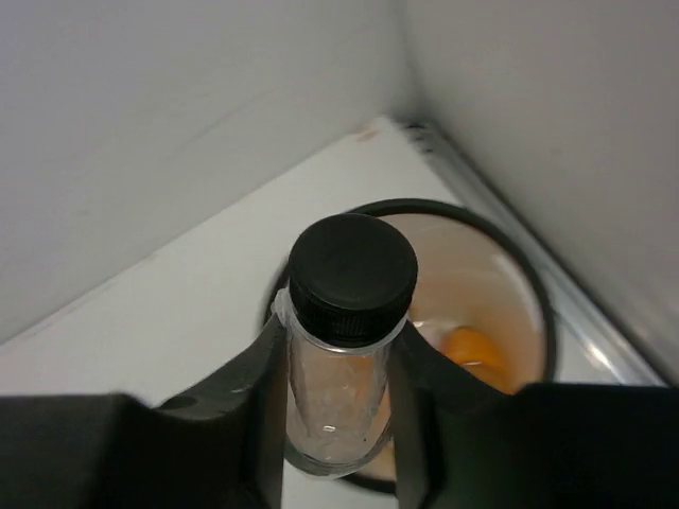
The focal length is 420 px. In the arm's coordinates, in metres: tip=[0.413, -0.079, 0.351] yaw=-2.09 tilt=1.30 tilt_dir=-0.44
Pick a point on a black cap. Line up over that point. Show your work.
Black cap: pixel (352, 264)
Where the gripper would land: (339, 322)
Offset right in the picture: about 0.016 m
Offset up in the picture: about 0.000 m
Picture right, in the arm's axes = (cos(yaw), sin(yaw)) = (cos(-2.09), sin(-2.09)) = (-0.496, -0.868)
Picture up, in the arm's axes = (-sin(yaw), cos(yaw)) = (0.868, -0.496)
Move = offset right * picture right + offset up * picture up = 0.016 * (-0.496, -0.868) + 0.000 * (0.868, -0.496) = (-0.008, -0.014) m
New position = tip + move = (0.413, -0.079) + (-0.008, -0.014) = (0.405, -0.093) m
Distance to move = sqrt((-0.008)^2 + (-0.014)^2) = 0.016 m
Lined up already (within 0.02 m)? 0.016 < 0.02, so yes
